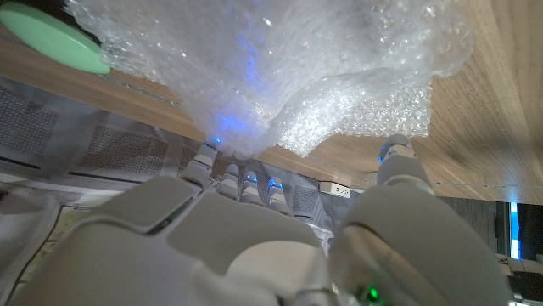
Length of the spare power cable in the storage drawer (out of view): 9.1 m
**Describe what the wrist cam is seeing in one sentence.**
A grey robot hand with small blue lights on its fingers reaches toward clear bubble wrap on a wooden surface, with a pale green object at the upper left.

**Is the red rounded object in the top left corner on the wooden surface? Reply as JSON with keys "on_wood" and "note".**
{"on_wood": true, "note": "The rounded object in the top left is pale green, not red."}

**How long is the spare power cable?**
9.1 m

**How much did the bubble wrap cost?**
Can't tell its price from a photo.

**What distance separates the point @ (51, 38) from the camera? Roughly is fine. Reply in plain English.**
Seen from the camera, the point @ (51, 38) lies at a depth of 16 centimetres.

